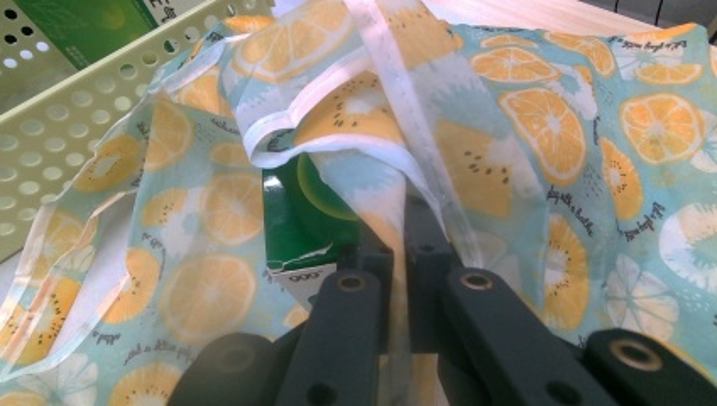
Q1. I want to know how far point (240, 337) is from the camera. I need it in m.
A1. 0.061

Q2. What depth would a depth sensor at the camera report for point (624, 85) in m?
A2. 0.234

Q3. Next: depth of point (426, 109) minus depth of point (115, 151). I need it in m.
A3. -0.126

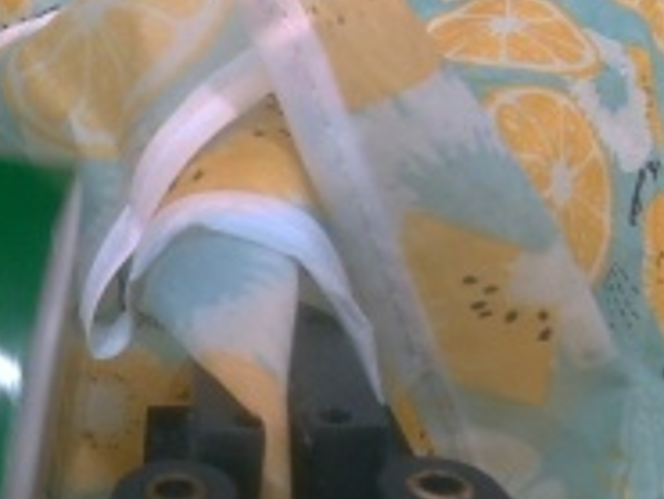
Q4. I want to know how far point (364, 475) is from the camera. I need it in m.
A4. 0.078

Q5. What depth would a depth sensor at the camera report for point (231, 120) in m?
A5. 0.101

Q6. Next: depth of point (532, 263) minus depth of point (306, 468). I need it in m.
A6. 0.045

